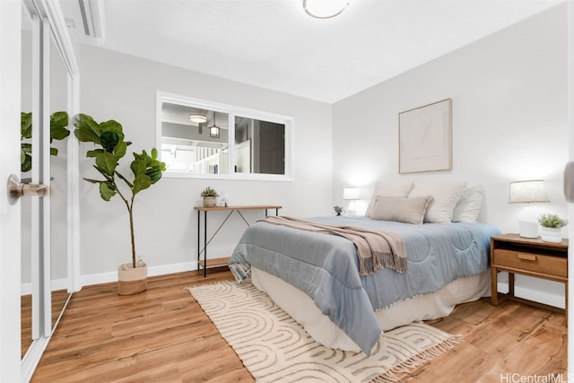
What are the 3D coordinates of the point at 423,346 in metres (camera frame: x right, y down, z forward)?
(0.86, 0.97, 1.73)

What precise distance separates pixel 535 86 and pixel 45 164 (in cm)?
395

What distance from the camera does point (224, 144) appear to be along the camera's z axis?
12.9ft

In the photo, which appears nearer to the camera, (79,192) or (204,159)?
(79,192)

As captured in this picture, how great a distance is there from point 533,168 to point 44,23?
389cm

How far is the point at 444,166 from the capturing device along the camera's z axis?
3.21 m

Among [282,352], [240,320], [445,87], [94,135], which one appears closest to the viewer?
[282,352]

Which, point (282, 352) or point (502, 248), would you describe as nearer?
point (282, 352)

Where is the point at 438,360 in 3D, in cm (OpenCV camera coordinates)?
(88, 98, 161)

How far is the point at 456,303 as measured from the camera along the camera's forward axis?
2.30 metres

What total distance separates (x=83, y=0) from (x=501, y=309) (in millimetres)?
4105

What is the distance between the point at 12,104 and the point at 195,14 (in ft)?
7.84

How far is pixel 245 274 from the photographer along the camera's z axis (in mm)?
2963

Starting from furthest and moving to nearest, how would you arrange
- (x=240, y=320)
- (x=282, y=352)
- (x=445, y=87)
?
1. (x=445, y=87)
2. (x=240, y=320)
3. (x=282, y=352)

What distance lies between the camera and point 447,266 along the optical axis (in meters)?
2.14

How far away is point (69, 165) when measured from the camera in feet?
8.45

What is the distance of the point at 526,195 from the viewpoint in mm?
2316

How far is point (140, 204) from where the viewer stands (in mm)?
3188

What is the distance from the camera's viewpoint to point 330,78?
383 cm

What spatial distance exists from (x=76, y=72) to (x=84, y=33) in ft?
1.20

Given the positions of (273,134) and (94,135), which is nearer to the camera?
(94,135)

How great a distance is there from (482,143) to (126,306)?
3776mm

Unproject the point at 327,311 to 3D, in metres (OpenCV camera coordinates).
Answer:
(0.24, 0.70, 1.60)
